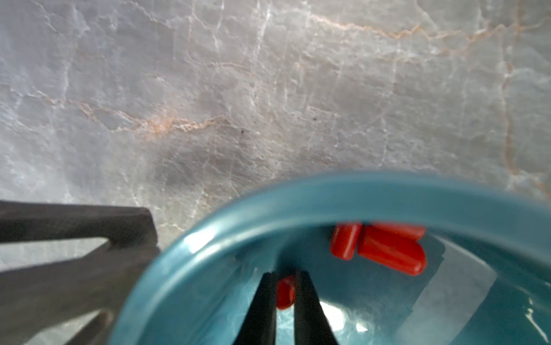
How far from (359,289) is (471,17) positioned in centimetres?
10.9

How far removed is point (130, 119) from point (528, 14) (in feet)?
0.558

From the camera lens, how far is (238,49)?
9.4 centimetres

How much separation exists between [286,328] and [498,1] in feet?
0.494

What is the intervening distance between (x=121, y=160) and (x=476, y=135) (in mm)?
164

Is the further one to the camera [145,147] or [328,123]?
[145,147]

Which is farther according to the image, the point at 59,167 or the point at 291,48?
the point at 59,167

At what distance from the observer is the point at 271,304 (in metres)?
0.081

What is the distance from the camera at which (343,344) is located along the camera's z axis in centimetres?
10.1

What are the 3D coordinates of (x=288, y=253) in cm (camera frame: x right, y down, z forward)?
(0.6, 3.4, 9.9)

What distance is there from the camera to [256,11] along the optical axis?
0.090 m

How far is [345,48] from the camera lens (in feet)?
0.276

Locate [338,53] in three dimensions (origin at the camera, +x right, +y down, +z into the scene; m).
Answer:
(0.026, -0.045, 0.085)

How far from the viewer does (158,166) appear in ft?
0.367

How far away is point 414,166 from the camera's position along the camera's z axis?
0.085m

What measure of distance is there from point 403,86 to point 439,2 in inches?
1.17

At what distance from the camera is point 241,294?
105mm

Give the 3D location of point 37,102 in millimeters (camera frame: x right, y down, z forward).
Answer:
(-135, -37, 124)

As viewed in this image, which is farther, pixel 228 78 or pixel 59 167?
pixel 59 167

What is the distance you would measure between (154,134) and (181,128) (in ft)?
0.053

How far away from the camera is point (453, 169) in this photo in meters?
0.082
